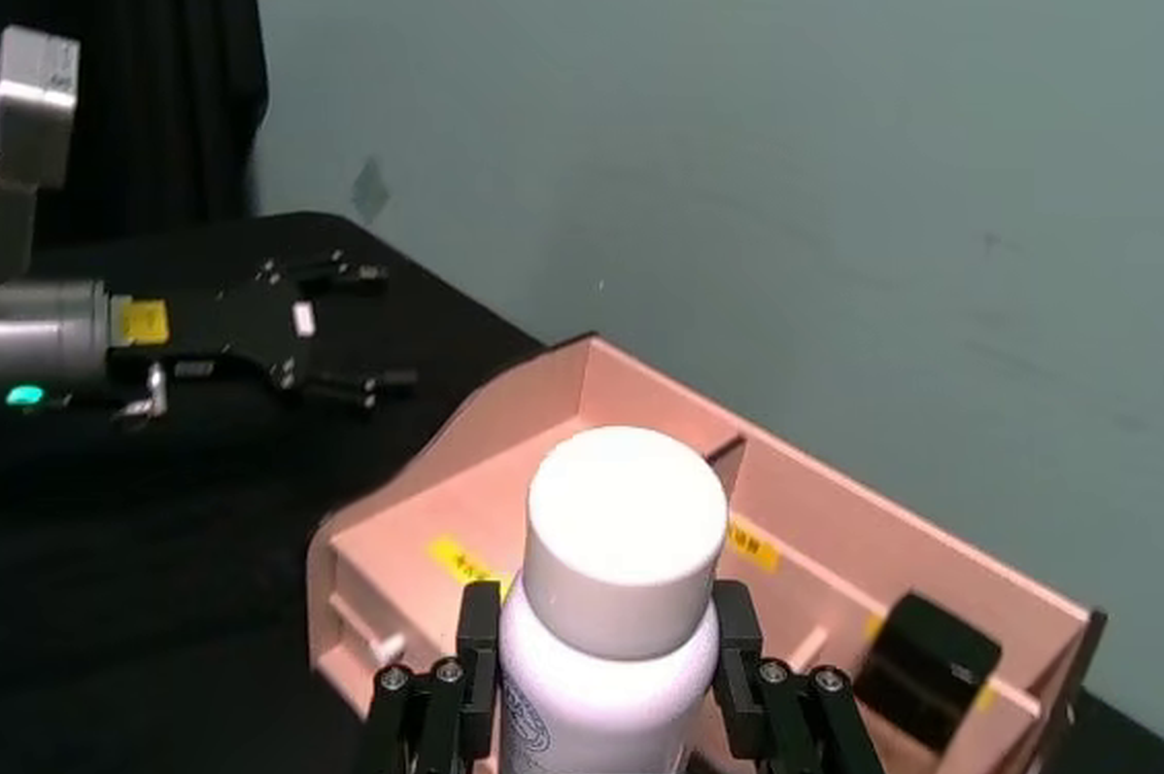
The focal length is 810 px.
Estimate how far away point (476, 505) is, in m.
0.403
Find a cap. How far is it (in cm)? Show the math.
Location: (625, 505)
Opposite edges: (615, 658), (633, 428)
Apparent size = sqrt((633 - 615)^2 + (658 - 428)^2) = 231 px
True size: about 3.8 cm
Distance from the camera = focal length * true size / apparent size = 810 * 3.8 / 231 = 13.3 cm
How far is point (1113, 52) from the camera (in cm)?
39.1
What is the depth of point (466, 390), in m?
0.646
